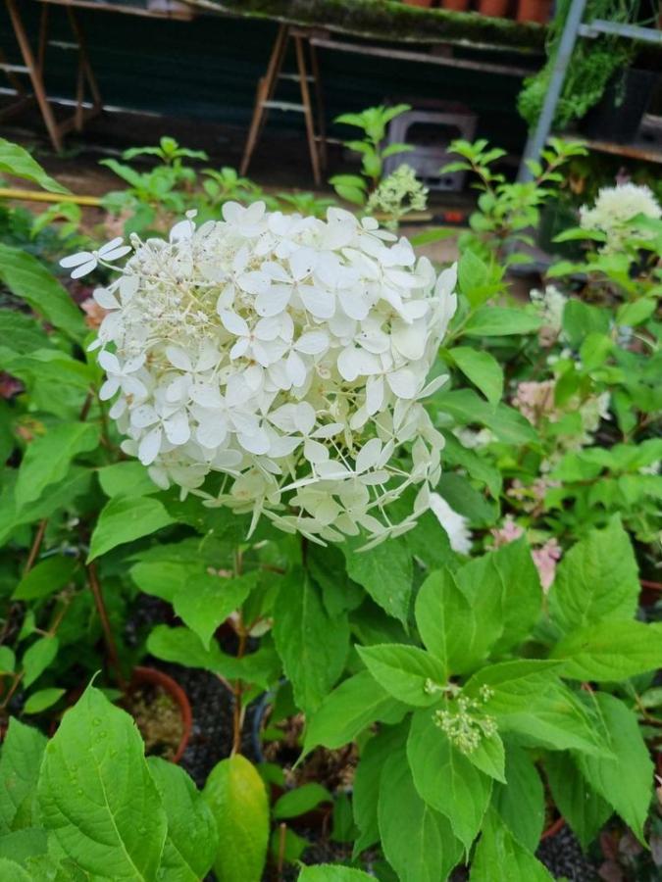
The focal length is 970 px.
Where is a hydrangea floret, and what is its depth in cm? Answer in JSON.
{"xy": [280, 367], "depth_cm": 48.0}
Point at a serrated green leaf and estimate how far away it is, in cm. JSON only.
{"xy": [622, 766], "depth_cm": 56.8}
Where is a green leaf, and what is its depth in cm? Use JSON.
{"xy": [309, 640], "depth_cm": 56.7}
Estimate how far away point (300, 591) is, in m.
0.576
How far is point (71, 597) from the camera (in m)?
0.782
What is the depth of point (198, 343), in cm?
49.2
